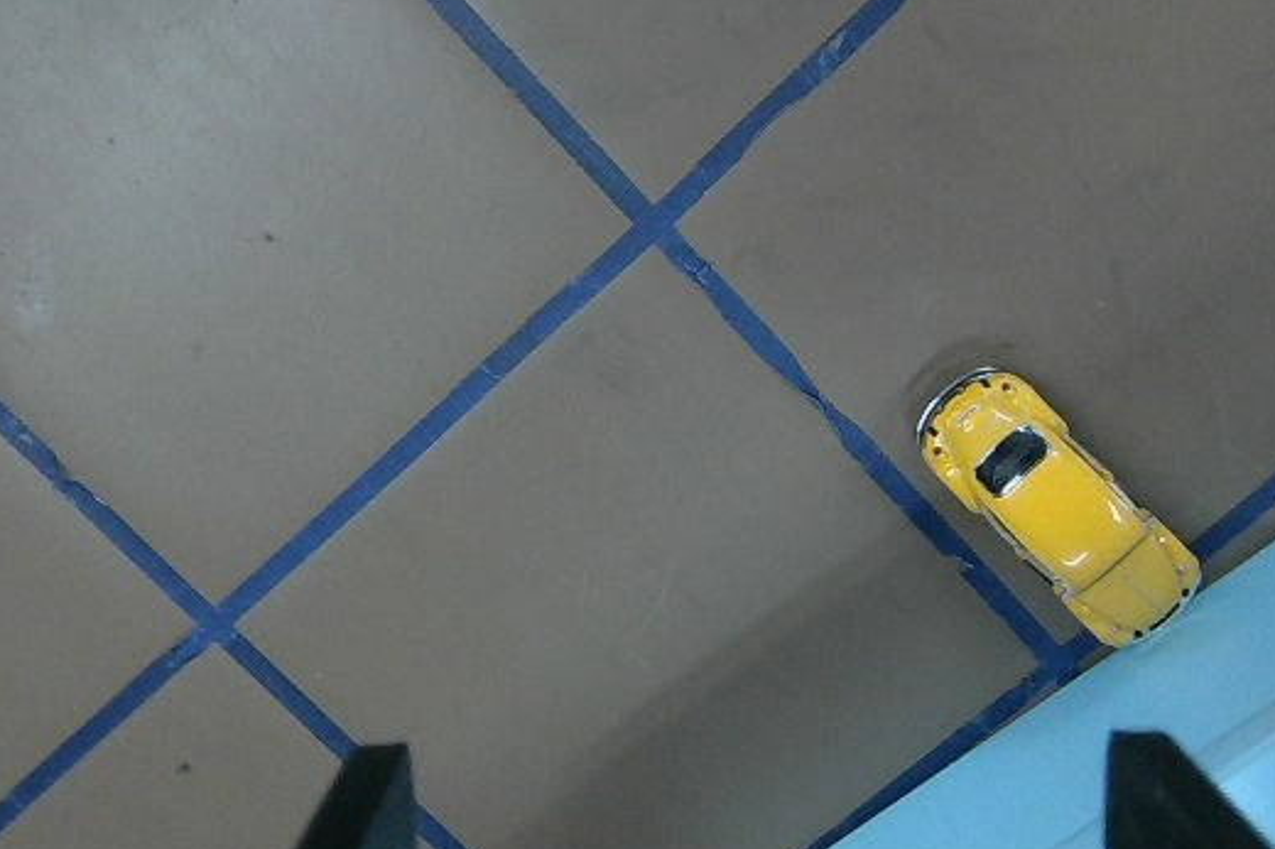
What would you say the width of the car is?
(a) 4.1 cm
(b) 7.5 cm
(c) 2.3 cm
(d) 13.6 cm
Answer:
a
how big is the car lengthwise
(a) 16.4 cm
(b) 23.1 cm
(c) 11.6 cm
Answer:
c
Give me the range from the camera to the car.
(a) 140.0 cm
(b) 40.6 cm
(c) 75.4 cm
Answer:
b
